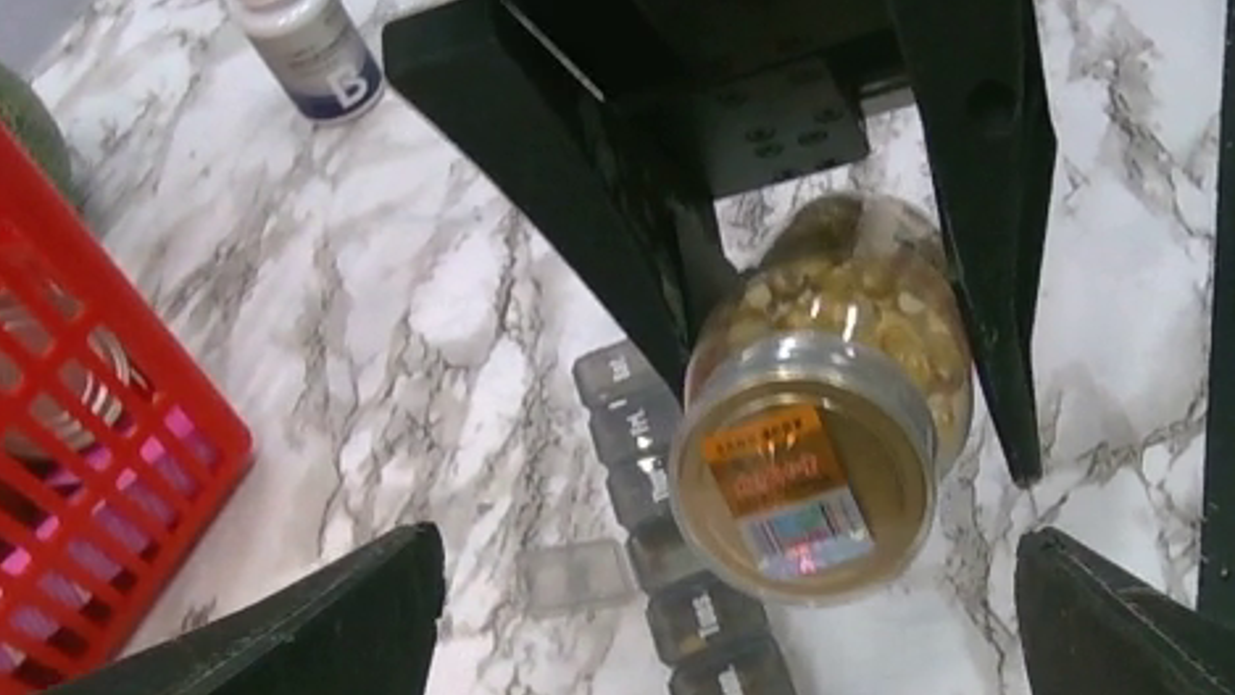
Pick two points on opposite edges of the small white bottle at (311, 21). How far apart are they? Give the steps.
Physical size ≈ 4.7 cm
Opposite edges: (262, 55), (339, 3)
Apparent size = √((339 - 262)² + (55 - 3)²) = 93 px
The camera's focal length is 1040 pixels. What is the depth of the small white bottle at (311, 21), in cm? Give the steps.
Distance from the camera = focal length × physical size / apparent size = 1040 × 4.7 / 93 = 52.6 cm
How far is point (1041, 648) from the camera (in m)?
0.139
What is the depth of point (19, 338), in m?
0.339
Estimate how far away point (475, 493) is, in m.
0.426
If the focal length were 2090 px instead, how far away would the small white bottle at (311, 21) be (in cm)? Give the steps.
Distance from the camera = focal length × physical size / apparent size = 2090 × 4.7 / 93 = 105.6 cm
